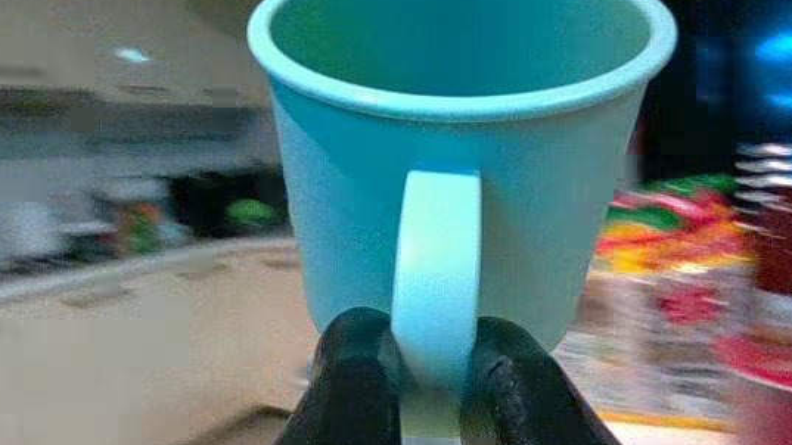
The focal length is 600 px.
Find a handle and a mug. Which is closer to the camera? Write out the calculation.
Handle: at (434, 302), depth: about 8.3 cm
Mug: at (519, 52), depth: about 14.8 cm
Depths: 8.3 < 14.8
Closer to the camera: handle
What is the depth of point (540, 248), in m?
0.117
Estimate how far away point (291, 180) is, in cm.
12.4
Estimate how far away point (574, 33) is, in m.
0.137
